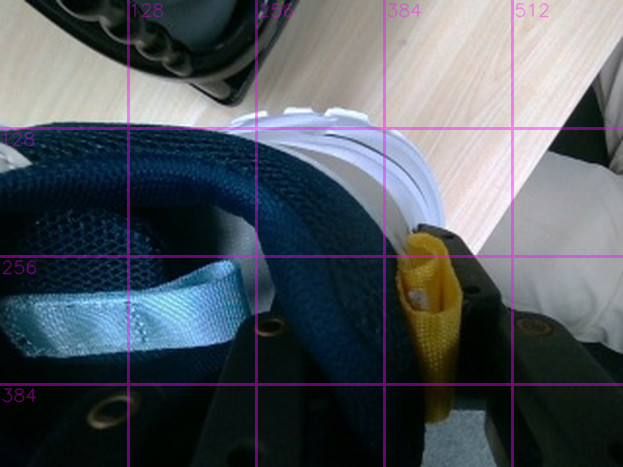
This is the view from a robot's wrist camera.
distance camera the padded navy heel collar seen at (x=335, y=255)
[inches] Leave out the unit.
2.9
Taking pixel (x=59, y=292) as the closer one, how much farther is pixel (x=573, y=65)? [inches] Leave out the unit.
9.4
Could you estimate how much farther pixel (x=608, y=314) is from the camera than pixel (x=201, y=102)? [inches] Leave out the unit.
4.1
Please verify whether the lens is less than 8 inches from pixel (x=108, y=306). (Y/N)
Y
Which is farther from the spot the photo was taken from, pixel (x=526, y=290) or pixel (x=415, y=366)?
pixel (x=526, y=290)
